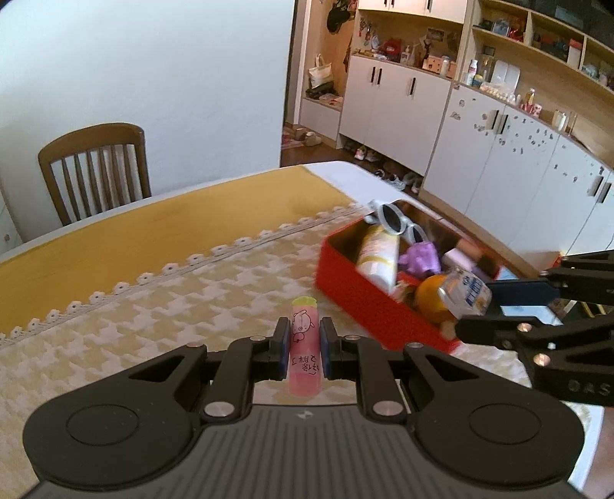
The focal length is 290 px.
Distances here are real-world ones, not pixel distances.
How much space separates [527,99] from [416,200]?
1.196m

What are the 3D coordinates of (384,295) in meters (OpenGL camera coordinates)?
(0.075, -0.037, -0.260)

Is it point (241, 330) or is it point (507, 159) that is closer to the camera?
point (241, 330)

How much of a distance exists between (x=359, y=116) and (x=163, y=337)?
8.061ft

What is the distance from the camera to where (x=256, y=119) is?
1156mm

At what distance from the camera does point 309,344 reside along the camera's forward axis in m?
0.134

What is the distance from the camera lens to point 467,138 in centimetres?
158.9

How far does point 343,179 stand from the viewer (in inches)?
22.06

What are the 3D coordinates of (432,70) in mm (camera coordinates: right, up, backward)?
(962, 1391, -1670)

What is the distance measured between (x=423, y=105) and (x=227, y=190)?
1886 millimetres

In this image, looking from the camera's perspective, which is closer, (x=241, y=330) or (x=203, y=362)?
(x=203, y=362)

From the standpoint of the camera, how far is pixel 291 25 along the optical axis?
0.932 metres

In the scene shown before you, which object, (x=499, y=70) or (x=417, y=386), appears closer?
(x=417, y=386)

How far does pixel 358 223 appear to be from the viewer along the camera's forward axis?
0.347m

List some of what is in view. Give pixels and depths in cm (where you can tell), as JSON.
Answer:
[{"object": "tablecloth", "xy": [173, 307], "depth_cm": 29.0}, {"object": "pink tube", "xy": [304, 347]}, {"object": "cabinets", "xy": [499, 146], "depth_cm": 142.4}]

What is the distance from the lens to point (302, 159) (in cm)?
241.7

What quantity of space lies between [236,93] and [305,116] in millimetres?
1974

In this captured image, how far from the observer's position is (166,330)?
0.267 m
